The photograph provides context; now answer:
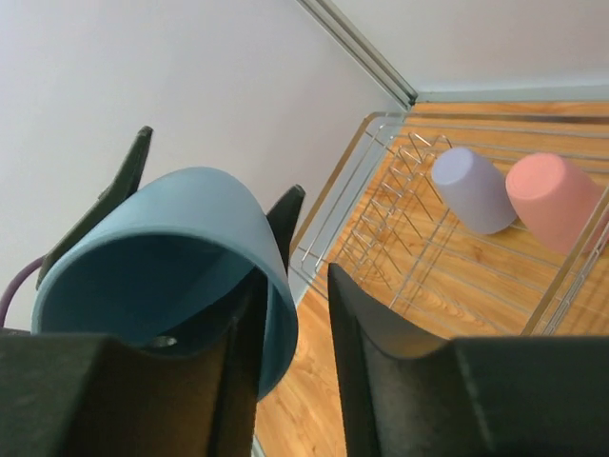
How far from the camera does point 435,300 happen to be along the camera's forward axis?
51.4cm

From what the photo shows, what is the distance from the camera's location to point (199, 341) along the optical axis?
76 millimetres

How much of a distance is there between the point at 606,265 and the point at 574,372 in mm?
458

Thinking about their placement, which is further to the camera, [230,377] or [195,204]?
[195,204]

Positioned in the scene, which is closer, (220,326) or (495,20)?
(220,326)

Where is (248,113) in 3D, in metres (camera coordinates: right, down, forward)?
(-0.093, -0.203, 0.663)

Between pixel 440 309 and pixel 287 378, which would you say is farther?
pixel 287 378

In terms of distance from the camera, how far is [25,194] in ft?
1.802

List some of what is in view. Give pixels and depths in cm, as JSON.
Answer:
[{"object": "lavender cup", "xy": [473, 188], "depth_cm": 40.8}, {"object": "dish rack", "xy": [381, 219], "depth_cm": 66.9}, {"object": "pink cup", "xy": [557, 195], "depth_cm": 32.4}, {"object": "blue cup", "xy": [181, 228], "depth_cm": 9.0}]

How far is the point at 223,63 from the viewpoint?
24.45 inches

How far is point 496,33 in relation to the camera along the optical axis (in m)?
0.500

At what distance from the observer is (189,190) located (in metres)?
0.120

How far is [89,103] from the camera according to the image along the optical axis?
0.554 meters

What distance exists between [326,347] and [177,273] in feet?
1.700

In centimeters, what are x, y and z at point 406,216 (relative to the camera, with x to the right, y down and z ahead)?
(18.0, -1.7, 62.3)

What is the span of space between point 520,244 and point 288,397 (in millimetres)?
451

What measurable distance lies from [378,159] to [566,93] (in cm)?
32.8

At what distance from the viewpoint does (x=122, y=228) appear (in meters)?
0.089
